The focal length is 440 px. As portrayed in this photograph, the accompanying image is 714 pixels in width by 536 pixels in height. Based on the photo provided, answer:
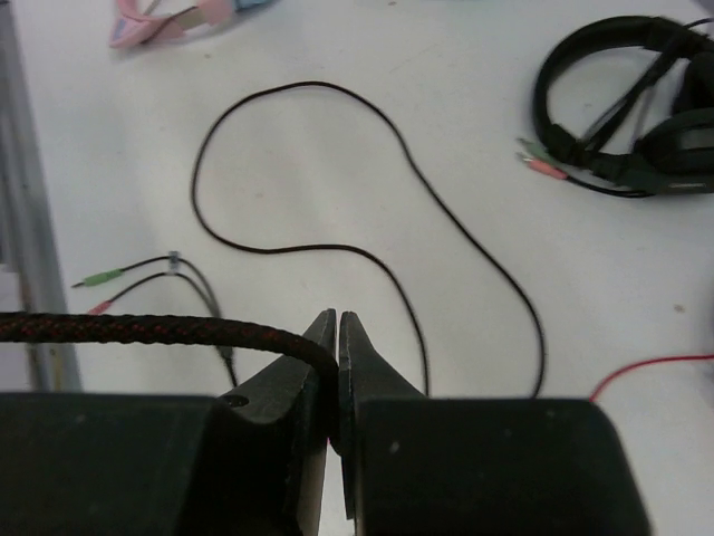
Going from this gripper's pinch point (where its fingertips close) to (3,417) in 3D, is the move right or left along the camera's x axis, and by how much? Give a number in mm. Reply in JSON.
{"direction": "left", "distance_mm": 21}

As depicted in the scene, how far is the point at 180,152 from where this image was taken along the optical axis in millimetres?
446

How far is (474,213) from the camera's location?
390mm

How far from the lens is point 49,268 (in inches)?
16.40

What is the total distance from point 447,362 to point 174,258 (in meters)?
0.261

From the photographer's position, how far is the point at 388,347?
0.357 meters

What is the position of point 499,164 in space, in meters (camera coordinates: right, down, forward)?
(0.132, -0.102, 0.405)

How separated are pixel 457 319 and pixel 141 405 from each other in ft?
1.121

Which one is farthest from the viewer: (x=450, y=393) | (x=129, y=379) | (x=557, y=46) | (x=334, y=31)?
(x=334, y=31)

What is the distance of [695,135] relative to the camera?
1.045 ft

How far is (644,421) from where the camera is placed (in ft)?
1.048

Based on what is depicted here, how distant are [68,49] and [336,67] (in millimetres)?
329

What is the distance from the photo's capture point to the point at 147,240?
0.414 metres

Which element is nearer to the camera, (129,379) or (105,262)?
(129,379)

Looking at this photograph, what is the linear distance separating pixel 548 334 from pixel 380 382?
11.91 inches

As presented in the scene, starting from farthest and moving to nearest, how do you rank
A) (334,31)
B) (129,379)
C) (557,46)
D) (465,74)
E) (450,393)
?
1. (334,31)
2. (465,74)
3. (557,46)
4. (129,379)
5. (450,393)

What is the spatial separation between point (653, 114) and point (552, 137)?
0.359 ft

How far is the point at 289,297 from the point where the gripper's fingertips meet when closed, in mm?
237

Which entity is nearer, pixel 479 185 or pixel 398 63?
pixel 479 185

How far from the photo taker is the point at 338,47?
0.474 metres

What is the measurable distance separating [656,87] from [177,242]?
473mm

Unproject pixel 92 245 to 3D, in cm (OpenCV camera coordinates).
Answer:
(-25.7, -2.9, 41.9)

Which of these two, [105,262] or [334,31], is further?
[334,31]

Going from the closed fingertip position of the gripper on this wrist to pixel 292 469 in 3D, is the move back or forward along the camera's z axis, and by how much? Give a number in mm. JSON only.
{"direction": "back", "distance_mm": 97}

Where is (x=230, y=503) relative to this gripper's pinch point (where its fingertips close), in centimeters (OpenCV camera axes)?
(-0.5, 0.3, -11.2)

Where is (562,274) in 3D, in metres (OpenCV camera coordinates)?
(0.172, 0.000, 0.364)

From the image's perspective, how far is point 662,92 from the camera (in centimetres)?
40.5
